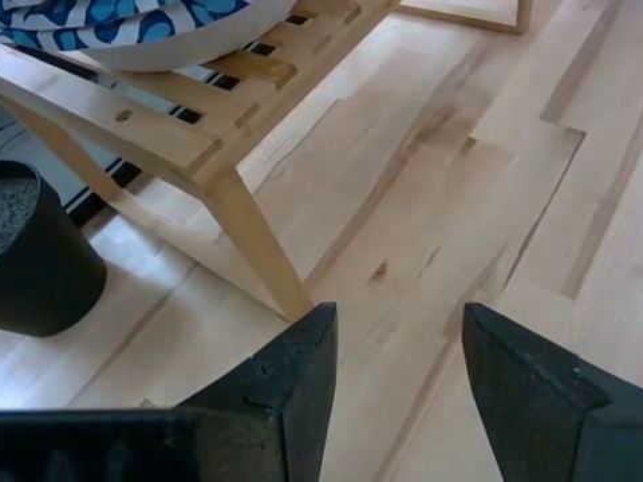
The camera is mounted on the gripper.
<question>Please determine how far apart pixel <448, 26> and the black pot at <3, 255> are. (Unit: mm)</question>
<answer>464 millimeters.</answer>
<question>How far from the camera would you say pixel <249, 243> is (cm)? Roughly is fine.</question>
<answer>23 centimeters.</answer>
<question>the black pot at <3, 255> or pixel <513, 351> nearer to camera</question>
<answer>Pixel <513, 351>.</answer>
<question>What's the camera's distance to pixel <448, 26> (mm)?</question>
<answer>478 millimeters.</answer>
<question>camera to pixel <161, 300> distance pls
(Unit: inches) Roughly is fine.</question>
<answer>14 inches.</answer>
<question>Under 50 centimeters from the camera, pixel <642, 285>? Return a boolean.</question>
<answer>True</answer>
